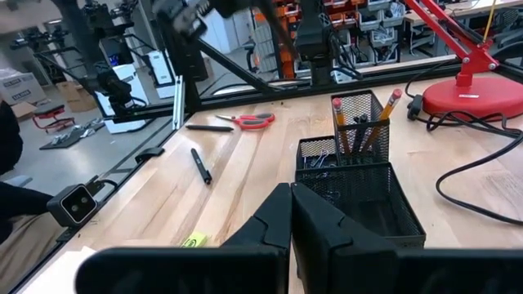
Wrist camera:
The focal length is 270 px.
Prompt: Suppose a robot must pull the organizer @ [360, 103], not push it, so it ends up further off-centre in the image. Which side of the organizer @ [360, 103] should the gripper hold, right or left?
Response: right

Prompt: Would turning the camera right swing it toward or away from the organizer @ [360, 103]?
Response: toward

